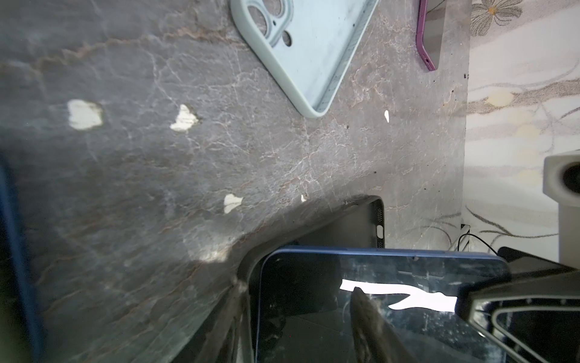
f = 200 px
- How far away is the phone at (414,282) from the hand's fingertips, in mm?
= 70
